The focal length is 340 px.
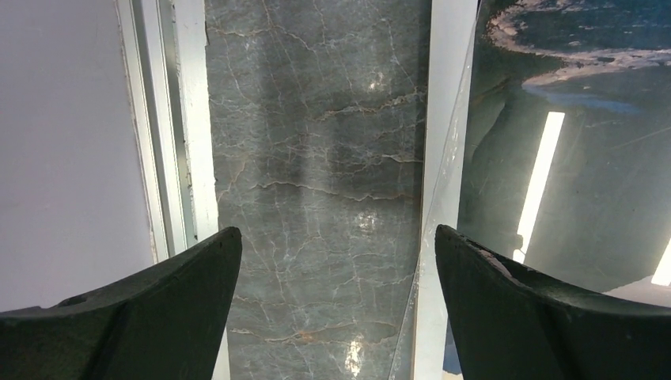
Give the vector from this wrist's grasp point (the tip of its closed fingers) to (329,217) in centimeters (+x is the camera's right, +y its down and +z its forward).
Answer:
(-0.4, -0.5, 2.7)

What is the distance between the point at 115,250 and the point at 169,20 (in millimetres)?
156

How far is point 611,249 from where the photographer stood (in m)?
0.151

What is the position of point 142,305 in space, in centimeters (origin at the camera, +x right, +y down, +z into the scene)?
(-4.3, 2.5, 7.4)

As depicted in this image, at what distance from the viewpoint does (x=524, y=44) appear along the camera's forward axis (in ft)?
0.423

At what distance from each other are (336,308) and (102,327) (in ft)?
0.483

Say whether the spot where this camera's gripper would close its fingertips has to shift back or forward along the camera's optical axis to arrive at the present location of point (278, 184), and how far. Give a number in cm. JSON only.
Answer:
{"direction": "forward", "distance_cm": 2.5}

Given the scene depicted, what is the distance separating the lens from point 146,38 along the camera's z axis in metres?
0.194

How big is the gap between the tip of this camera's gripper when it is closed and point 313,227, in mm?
33

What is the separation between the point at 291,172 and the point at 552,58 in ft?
0.395

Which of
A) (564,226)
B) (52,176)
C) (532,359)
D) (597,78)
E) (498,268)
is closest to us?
(532,359)

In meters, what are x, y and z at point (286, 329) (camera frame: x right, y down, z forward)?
(-0.033, 0.085, 0.210)

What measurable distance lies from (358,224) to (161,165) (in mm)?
148

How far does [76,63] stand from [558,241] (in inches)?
10.38

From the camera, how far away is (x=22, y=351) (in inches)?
1.94

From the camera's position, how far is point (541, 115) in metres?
0.137

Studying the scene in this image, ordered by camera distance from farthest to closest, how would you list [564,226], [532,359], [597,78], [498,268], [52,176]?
[52,176], [564,226], [597,78], [498,268], [532,359]

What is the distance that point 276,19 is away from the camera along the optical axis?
0.478 feet

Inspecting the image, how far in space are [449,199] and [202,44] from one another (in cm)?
13.4

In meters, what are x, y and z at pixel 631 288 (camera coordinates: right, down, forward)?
(0.133, 0.045, 0.155)

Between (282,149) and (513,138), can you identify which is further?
(282,149)

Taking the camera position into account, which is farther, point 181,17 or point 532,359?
point 181,17

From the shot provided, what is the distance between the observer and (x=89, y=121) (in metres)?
0.199

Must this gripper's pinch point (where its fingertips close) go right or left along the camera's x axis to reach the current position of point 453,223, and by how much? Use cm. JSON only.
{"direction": "right", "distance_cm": 5.5}

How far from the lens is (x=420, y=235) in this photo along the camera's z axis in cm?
16.8

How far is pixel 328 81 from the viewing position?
0.151m

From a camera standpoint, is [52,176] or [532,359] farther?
[52,176]
